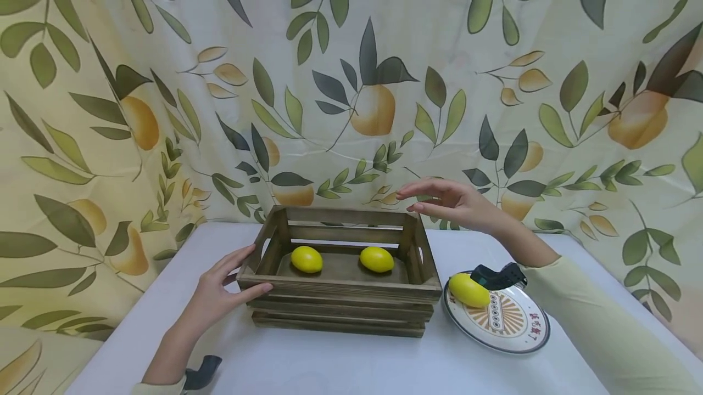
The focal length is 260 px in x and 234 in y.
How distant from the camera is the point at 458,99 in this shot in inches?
19.82

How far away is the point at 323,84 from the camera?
489mm

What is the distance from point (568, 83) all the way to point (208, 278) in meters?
0.705

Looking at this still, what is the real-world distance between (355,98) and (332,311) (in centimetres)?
42.8

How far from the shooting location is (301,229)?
59.2cm

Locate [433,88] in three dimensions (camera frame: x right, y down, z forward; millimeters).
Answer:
(175, -227, 493)

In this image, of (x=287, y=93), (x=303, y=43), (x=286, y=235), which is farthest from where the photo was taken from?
(x=286, y=235)

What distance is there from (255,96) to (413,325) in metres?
0.550

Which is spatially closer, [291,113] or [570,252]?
[291,113]

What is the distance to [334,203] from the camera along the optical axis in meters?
0.671

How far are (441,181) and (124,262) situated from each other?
0.586 meters

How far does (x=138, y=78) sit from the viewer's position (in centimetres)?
50.8

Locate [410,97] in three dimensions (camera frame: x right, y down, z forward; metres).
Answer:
(0.133, -0.212, 0.502)

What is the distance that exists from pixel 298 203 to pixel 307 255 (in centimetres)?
17.0

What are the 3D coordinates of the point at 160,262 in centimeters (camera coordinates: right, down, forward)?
(-42.5, 16.9, 62.0)

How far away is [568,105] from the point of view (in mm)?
489

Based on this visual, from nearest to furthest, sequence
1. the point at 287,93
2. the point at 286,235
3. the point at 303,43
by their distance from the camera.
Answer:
the point at 303,43, the point at 287,93, the point at 286,235

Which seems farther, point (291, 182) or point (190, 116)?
point (291, 182)

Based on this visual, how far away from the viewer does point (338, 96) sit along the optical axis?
502mm

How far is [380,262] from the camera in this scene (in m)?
0.553

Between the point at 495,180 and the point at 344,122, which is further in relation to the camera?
the point at 495,180

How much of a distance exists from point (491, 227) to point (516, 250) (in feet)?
0.147

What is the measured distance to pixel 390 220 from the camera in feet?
1.827
